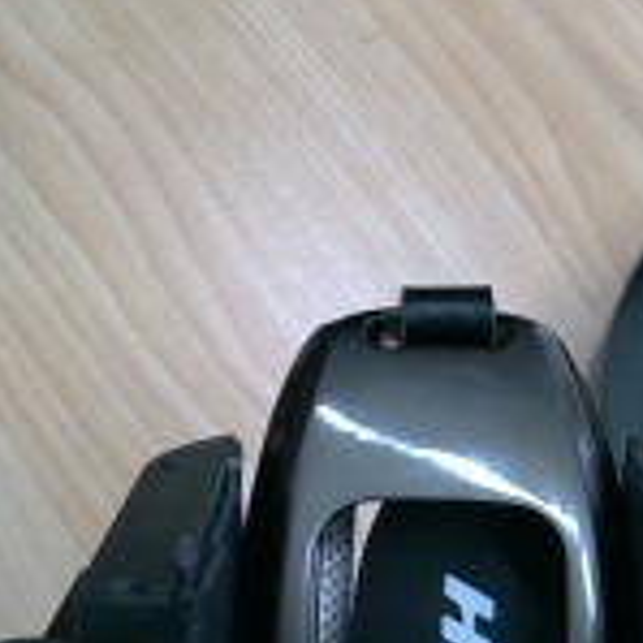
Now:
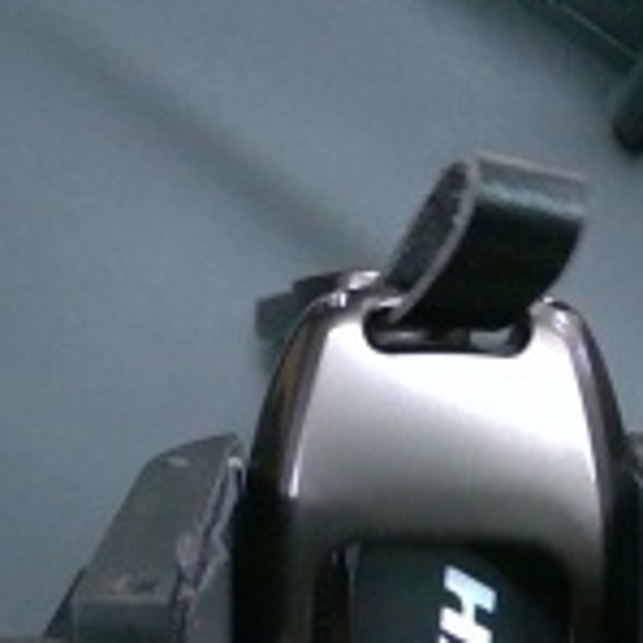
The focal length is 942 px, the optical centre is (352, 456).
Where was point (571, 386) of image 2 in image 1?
moved
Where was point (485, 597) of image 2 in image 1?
moved
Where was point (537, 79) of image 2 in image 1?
out of view
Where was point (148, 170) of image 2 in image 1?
out of view
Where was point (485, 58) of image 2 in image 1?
out of view
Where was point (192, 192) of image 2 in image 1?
out of view
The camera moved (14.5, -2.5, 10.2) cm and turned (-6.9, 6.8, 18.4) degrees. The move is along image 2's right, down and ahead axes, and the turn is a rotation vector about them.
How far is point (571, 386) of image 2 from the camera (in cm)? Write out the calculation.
Match in image 1: it moved, so can't triangulate
Depth by eye ~ 8.3 cm
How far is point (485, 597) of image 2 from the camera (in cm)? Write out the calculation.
Match in image 1: it moved, so can't triangulate
Depth by eye ~ 8.1 cm
